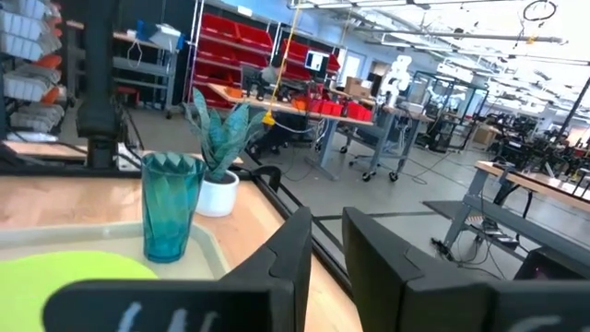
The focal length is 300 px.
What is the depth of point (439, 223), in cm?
294.7
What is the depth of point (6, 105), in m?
2.011
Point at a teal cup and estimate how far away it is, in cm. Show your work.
Position in the image: (171, 224)
Endpoints: (173, 152), (173, 261)
Span in the image = 261 - 152 = 109 px
Real span ≈ 16.4 cm
Depth = focal length × real span / span in the image = 300 × 16.4 / 109 = 45.1 cm
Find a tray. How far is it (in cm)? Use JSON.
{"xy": [115, 238], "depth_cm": 46.6}
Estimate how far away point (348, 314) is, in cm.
43.6
